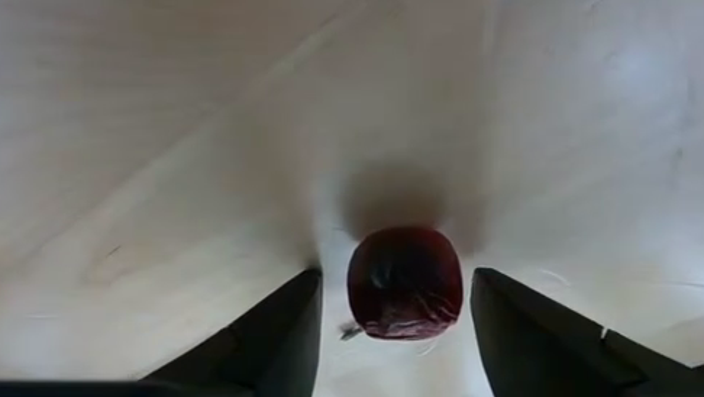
Let me know the depth of the dark red berry located at (403, 283). Answer in a sentence. Looking through the camera, the dark red berry located at (403, 283) is about 8.9 cm away.
Order point (260, 286) and point (494, 344) by distance to the camera: which is closest? Answer in a sentence. Of point (260, 286) and point (494, 344), nearest the camera position is point (494, 344).
Say which is nearer to the lens: point (433, 380) or the counter located at (91, 112). Answer in a sentence. Of the two, point (433, 380) and the counter located at (91, 112), the one nearest the camera is the counter located at (91, 112).
Distance between the dark red berry located at (403, 283) and point (260, 286) please
Answer in a sentence. Between the dark red berry located at (403, 283) and point (260, 286), the distance is 3.8 cm.
Report the depth value at point (154, 309). Answer in a sentence. Along the camera's viewing axis, point (154, 309) is 11.0 cm out.
Please report the distance between the lens and point (458, 41). Answer in a sentence. Point (458, 41) has a depth from the camera of 7.3 cm.
